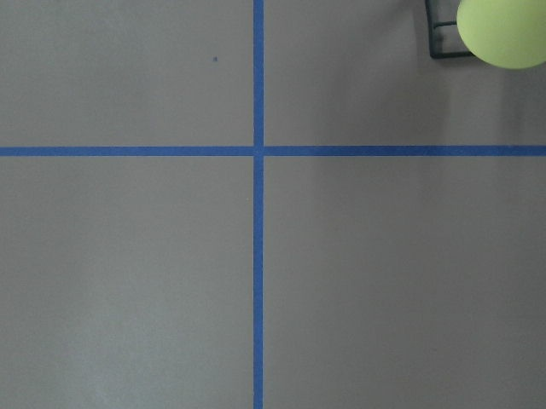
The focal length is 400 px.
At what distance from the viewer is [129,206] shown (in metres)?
0.424

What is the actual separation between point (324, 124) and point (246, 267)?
16.6 centimetres

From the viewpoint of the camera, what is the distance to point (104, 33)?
41.2 centimetres

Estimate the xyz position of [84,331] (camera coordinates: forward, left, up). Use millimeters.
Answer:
(445, 211, -141)

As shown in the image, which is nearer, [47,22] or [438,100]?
[438,100]

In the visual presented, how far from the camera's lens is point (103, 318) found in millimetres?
440

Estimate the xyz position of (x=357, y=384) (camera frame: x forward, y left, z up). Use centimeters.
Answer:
(40.5, -8.7, -18.3)

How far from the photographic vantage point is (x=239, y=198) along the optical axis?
406 millimetres

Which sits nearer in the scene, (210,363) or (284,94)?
(284,94)

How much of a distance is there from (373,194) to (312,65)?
0.456 feet

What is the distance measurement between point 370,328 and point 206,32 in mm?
340

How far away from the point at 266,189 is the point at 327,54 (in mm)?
144

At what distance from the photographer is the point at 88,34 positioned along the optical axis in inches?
16.33

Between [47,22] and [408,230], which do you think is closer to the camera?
[408,230]

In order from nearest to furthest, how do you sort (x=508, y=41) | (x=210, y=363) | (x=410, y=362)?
(x=508, y=41) < (x=410, y=362) < (x=210, y=363)

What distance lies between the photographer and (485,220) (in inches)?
14.72

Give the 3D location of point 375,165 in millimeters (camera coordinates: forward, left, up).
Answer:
(384, -100, 39)

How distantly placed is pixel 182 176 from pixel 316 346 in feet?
0.736

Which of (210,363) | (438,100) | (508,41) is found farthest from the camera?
(210,363)

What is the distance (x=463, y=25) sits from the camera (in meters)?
0.281

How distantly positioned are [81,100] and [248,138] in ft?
0.612

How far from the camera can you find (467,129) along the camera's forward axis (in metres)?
0.369

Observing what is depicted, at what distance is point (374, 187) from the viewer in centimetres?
38.6
